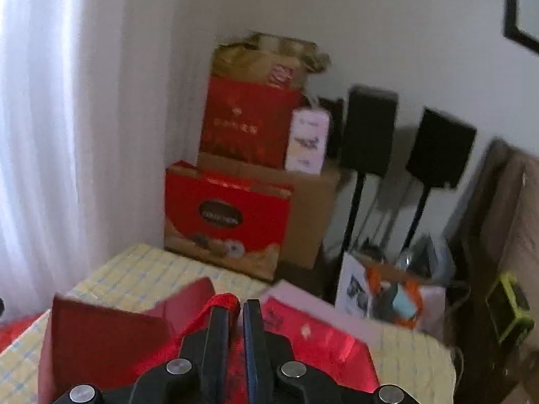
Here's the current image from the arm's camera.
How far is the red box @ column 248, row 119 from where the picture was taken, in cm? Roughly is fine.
75 centimetres

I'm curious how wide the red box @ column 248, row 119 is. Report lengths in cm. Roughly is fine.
22 centimetres

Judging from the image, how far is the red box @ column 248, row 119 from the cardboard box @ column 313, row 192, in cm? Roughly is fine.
25 centimetres

